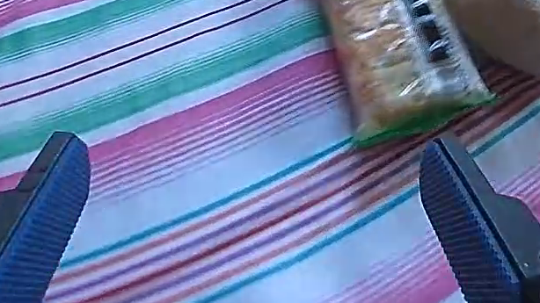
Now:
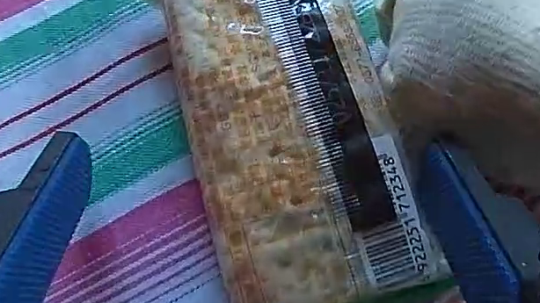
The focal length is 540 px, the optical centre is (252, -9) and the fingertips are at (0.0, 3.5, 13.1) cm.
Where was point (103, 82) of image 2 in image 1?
out of view
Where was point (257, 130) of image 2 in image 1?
[372, 12]
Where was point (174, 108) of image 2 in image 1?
[316, 11]
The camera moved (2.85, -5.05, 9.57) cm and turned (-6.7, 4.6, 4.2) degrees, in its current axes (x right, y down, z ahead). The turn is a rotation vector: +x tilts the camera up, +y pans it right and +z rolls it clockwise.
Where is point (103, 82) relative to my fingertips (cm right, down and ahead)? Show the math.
Same point in image 1: out of view, so can't triangulate
Depth ≈ 14.2 cm
Right of the camera ≈ -4.1 cm
Down from the camera ≈ 2.5 cm
Offset = (right, down, depth) - fingertips = (-4.1, 2.5, 14.2) - (0.0, 3.5, 13.1) = (-4.1, -1.0, 1.1) cm
Between the fingers? maybe
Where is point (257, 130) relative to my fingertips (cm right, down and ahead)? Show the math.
Same point in image 1: (372, 12)
Lens distortion: small
With the camera's turn undone = (372, 12) rotated by (6.7, -4.6, -4.2) degrees = (326, -58)
Shift in y = -58 - 130 = -188 px
Pixels from centre = -58 - (-9) = -49 px
Depth = (focal length * move down - pixels from centre * move ahead) / shift = (540 * (-5.05) - (-49) * 9.57) / (-188) = (-2727 - (-468.93)) / (-188) = -2258.07 / (-188) = 12.0 cm
Right of the camera = (x - centre x) * depth / focal length = (257 - 252) * 12.0 / 540 = 0.1 cm
Down from the camera = (y - centre y) * depth / focal length = (130 - (-9)) * 12.0 / 540 = 3.1 cm
Offset = (right, down, depth) - fingertips = (0.1, 3.1, 12.0) - (0.0, 3.5, 13.1) = (0.1, -0.4, -1.1) cm
Between the fingers? yes
